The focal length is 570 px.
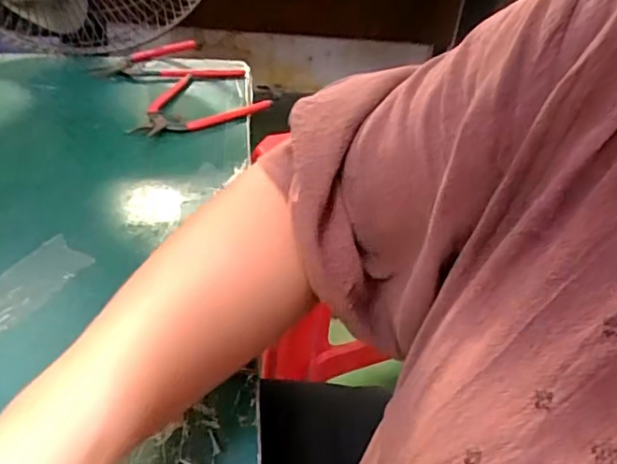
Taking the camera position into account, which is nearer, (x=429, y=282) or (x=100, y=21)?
(x=429, y=282)

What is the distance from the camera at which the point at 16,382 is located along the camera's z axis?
31.7 cm

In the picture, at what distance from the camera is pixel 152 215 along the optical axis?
45.7 centimetres

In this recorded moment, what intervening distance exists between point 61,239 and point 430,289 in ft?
0.927

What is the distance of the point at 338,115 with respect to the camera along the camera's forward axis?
11.68 inches

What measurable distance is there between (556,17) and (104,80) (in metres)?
0.538

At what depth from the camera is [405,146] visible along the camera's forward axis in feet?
0.903

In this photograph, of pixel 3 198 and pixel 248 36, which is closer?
pixel 3 198

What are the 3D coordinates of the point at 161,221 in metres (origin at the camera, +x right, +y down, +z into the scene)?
(-0.117, -0.009, 0.453)

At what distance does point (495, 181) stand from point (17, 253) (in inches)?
13.10

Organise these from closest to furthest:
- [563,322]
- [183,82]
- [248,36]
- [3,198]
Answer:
[563,322], [3,198], [183,82], [248,36]

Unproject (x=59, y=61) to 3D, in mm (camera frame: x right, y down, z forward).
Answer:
(-293, -200, 670)

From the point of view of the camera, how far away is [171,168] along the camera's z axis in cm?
51.9

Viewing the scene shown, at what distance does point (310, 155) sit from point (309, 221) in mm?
33

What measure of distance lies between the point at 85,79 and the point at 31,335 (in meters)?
0.369

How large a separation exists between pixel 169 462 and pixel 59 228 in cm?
21.8

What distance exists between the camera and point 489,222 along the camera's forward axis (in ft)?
0.788

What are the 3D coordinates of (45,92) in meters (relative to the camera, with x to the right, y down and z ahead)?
(-0.276, -0.147, 0.599)

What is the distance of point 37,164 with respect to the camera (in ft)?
1.633

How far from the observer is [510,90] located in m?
0.225

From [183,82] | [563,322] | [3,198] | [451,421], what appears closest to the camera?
[563,322]

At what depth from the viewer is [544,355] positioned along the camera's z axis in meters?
0.203

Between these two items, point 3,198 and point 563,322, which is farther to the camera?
point 3,198
